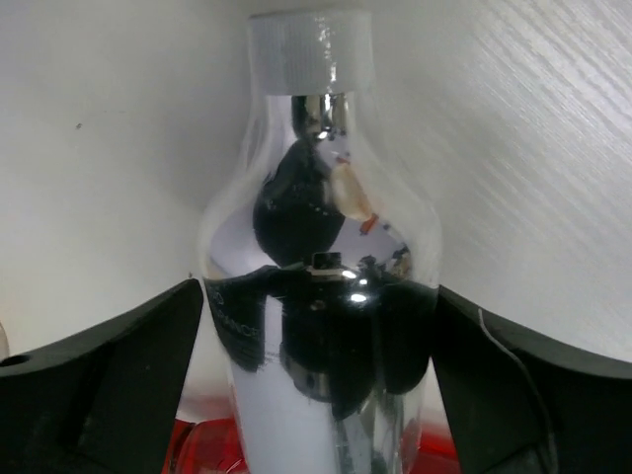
The shiny silver bottle located at x=321, y=296 sits 0.05 m from the gripper's fingertips.
